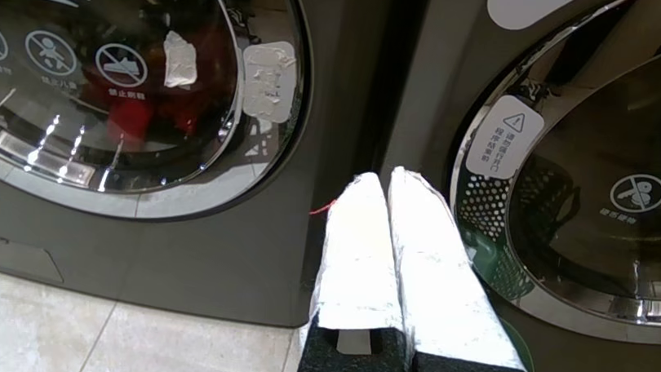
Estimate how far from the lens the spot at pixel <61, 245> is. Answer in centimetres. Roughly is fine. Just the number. 88
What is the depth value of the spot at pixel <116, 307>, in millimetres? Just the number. 1008
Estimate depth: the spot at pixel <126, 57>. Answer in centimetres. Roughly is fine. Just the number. 58
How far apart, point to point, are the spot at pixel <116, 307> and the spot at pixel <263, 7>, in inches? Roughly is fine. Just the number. 29
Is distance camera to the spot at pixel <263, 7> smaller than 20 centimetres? No
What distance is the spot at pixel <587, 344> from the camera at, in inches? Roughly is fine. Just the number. 30
